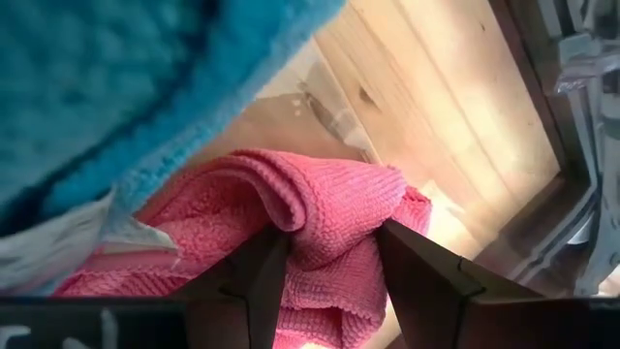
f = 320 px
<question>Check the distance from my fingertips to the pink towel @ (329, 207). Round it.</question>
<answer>2 cm</answer>
